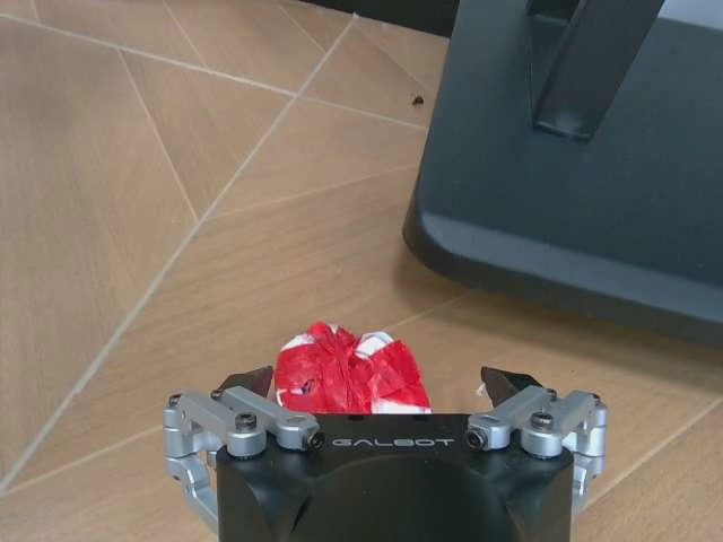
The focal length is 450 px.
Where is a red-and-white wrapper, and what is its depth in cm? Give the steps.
Location: (332, 372)
Opposite edges: (277, 367), (418, 370)
Apparent size = sqrt((418 - 277)^2 + (370 - 367)^2) = 141 px
Actual size ≈ 7.4 cm
Distance = focal length * actual size / apparent size = 450 * 7.4 / 141 = 23.6 cm
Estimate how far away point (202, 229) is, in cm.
32.3
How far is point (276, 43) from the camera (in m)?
0.517
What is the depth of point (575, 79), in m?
0.271
